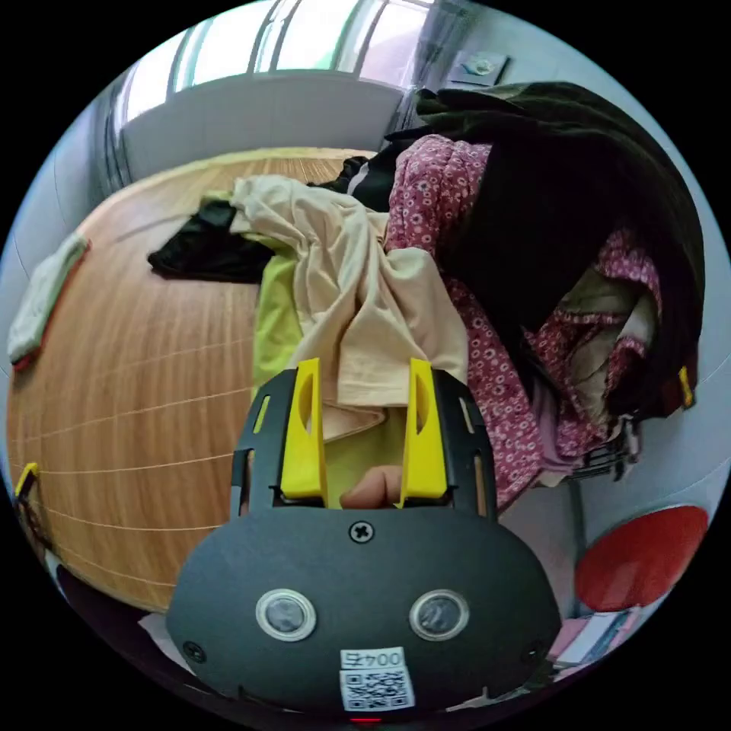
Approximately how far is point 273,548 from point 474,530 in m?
0.05

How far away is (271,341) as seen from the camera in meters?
0.19

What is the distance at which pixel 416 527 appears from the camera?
0.148 ft

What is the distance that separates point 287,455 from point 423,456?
0.05m

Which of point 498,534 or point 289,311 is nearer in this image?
point 498,534

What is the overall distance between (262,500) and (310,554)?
0.03 m

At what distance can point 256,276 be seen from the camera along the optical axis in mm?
238

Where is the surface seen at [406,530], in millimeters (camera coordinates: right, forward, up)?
(10, 45, -40)

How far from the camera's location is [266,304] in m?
0.20

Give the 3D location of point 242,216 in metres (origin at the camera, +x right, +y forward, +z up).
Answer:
(-0.189, 0.243, 0.236)

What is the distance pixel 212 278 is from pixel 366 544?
0.32 meters

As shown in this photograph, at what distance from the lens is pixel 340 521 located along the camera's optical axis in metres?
0.05

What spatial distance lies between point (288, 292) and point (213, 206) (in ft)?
0.79

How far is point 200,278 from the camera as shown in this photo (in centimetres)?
21.8

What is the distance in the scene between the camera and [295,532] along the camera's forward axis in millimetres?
44

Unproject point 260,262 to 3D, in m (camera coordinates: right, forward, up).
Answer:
(-0.143, 0.248, 0.148)

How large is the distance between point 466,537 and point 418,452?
0.108ft

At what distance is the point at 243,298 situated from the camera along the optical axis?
0.725ft

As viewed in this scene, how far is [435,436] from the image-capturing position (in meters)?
0.07
